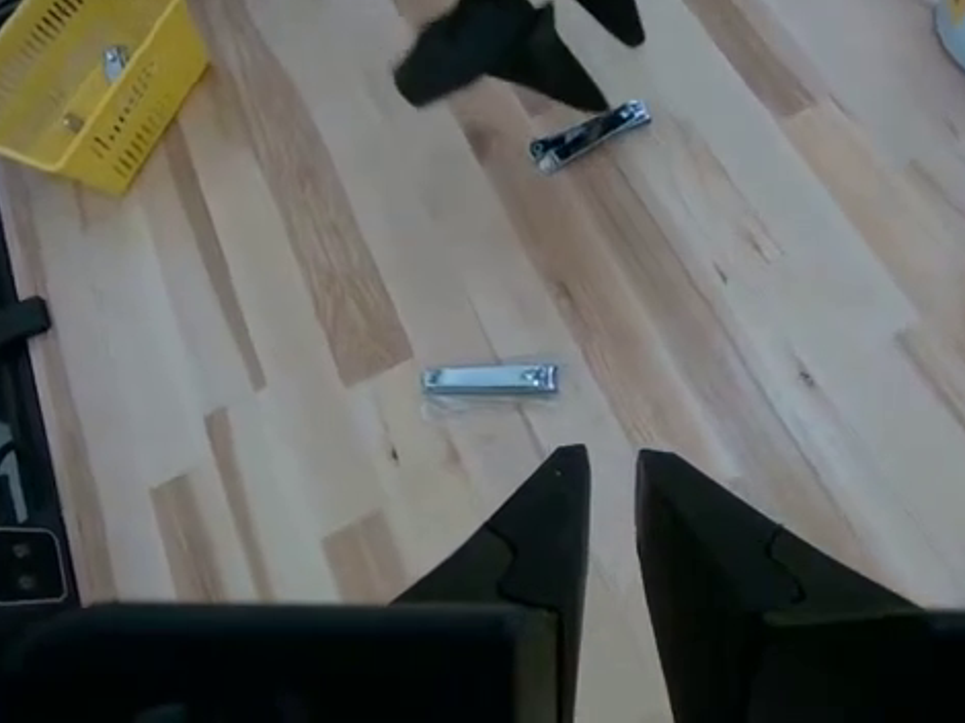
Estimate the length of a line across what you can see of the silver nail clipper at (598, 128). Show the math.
Real size ≈ 7.8 cm
Edges: (534, 161), (646, 105)
Apparent size = √((646 - 534)² + (161 - 105)²) = 125 px
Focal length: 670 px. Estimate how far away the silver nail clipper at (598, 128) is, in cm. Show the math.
Depth = focal length · real size / apparent size = 670 · 7.8 / 125 = 41.8 cm
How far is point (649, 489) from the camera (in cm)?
9.2
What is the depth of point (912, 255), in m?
0.374
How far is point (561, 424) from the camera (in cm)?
37.0
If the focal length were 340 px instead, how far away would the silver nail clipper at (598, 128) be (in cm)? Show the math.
Depth = focal length · real size / apparent size = 340 · 7.8 / 125 = 21.2 cm
